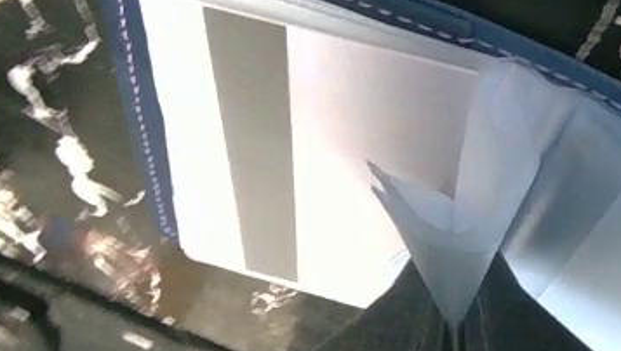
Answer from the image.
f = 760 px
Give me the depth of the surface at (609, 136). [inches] 4.1 in from the camera.
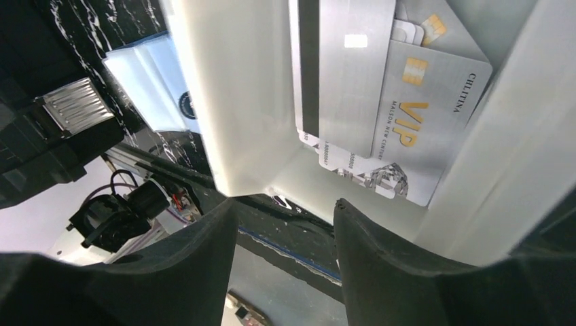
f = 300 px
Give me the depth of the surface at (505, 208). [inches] 2.8 in from the camera.
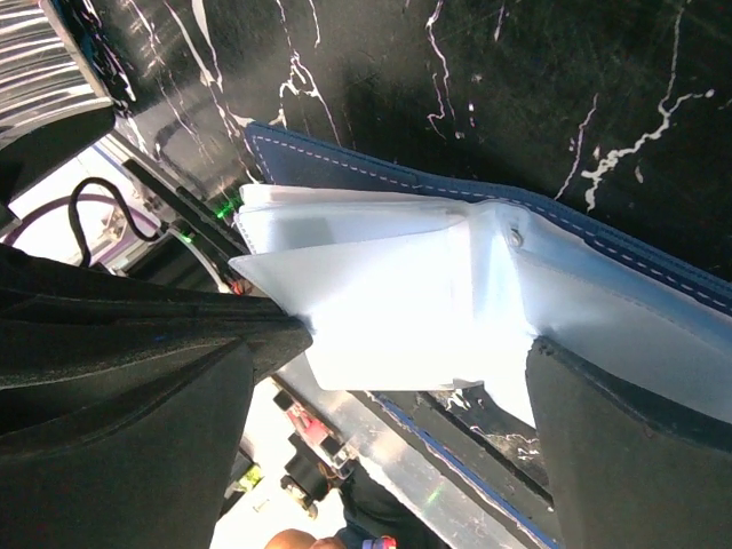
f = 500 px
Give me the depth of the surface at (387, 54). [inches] 4.5 in from the camera.
